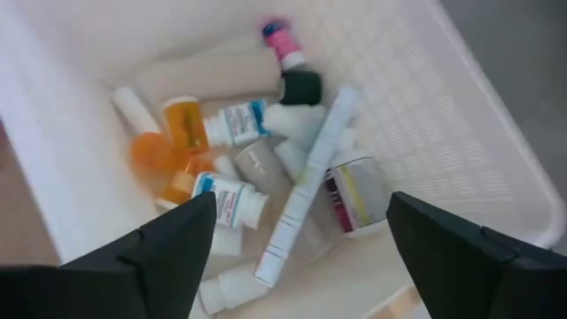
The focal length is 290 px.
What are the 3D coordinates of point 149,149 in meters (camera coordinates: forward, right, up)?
(0.323, -0.149, 0.012)

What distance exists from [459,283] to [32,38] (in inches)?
12.08

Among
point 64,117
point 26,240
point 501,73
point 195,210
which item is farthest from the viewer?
point 501,73

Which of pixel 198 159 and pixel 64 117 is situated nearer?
pixel 64 117

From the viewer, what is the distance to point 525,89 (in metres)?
1.736

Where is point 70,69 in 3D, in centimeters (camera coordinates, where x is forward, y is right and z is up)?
(27.4, -20.3, 8.6)

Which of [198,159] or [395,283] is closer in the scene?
[395,283]

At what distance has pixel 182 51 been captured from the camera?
1.292 feet

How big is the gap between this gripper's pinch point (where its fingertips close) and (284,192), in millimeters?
267

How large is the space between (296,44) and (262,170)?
18.6 centimetres

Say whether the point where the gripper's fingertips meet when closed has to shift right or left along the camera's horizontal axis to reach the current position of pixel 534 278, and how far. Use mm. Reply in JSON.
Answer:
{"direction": "right", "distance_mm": 36}

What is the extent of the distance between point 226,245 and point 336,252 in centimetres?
14.1

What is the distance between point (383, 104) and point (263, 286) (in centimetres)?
25.7

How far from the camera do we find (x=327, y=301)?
0.274 meters

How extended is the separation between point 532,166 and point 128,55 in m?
0.418

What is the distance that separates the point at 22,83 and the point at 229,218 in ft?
0.675

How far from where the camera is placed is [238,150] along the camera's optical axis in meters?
0.374

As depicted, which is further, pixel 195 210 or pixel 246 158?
pixel 246 158

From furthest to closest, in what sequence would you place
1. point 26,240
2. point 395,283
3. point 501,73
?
point 501,73
point 26,240
point 395,283

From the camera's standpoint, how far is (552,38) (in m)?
1.873

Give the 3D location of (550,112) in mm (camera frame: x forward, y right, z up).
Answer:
(1726, 1624, 287)

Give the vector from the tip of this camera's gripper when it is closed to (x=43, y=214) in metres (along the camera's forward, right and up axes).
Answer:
(0.039, -0.134, -0.010)

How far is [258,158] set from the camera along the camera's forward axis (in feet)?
1.181

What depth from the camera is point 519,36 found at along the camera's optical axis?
182.8 centimetres

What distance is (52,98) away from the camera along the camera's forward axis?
207mm

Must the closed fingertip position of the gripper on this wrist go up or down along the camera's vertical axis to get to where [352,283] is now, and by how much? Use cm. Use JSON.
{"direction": "down", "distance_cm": 10.4}

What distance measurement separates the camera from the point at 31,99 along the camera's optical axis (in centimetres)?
17.6
